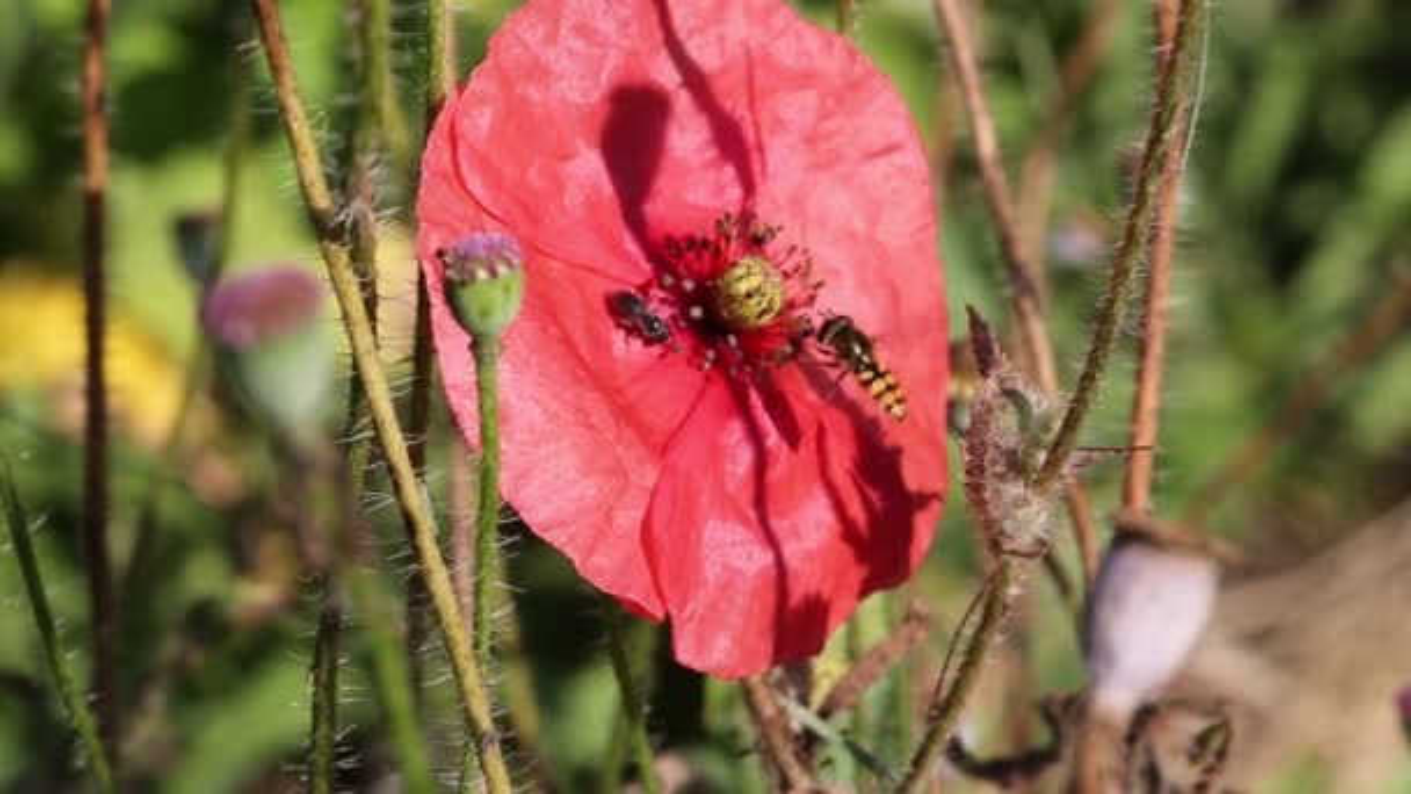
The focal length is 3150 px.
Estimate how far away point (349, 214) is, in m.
0.258
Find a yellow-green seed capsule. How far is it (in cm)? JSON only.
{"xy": [483, 282], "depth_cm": 24.0}
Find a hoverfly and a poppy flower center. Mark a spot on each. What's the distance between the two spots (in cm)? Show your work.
Hoverfly: pixel (864, 363), depth ≈ 29.7 cm
Poppy flower center: pixel (727, 298), depth ≈ 30.6 cm
Offset in the image plane ≈ 1.4 cm
Depth offset = 30.6 - 29.7 = 0.9 cm
Straight-line distance = √(offset in the image plane² + depth offset²) = √(1.4² + 0.9²) = 1.7 cm
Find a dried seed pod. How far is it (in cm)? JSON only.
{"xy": [1142, 621], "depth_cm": 29.2}
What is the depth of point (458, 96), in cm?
27.6
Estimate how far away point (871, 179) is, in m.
0.309
